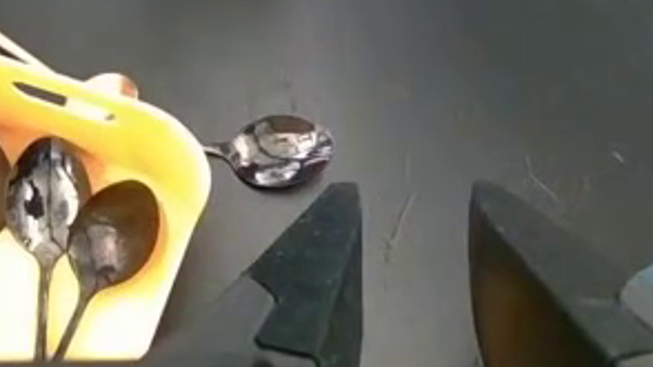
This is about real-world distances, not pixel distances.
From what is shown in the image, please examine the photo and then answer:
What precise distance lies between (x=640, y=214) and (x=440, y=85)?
5.32 inches

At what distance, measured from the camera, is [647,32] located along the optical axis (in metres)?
0.445

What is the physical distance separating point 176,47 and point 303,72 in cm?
7.0

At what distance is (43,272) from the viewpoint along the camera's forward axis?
337mm

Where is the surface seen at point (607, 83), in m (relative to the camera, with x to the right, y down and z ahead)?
(0.170, -0.061, 0.429)

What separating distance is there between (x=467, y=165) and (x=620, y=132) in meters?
0.101

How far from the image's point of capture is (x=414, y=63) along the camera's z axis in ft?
1.347

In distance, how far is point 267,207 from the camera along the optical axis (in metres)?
0.374

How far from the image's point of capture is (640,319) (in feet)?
0.224

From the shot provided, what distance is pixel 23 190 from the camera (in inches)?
12.82

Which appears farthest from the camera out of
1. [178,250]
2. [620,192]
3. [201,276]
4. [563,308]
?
[620,192]

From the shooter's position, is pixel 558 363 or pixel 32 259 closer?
pixel 558 363

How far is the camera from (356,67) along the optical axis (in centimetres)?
40.4

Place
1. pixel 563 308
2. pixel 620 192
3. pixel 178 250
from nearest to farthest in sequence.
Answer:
pixel 563 308 → pixel 178 250 → pixel 620 192

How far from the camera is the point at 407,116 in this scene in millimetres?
401

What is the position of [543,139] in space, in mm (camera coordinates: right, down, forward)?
(124, -26, 411)

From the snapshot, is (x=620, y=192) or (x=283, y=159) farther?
(x=620, y=192)

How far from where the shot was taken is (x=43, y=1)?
0.384 m

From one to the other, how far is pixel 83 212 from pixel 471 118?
213 mm

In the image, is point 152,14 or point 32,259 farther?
point 152,14

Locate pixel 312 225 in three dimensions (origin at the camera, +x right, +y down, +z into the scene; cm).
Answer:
(-0.2, 0.5, 8.9)

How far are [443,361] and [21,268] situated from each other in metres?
0.208
